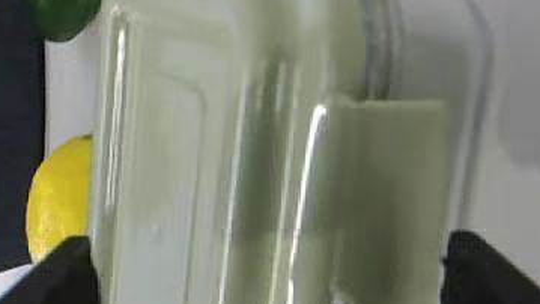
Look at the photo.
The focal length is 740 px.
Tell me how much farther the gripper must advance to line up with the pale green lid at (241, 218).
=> 7 millimetres
